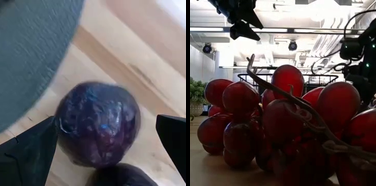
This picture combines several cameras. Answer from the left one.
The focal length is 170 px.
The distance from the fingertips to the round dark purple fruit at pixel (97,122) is 1 cm.
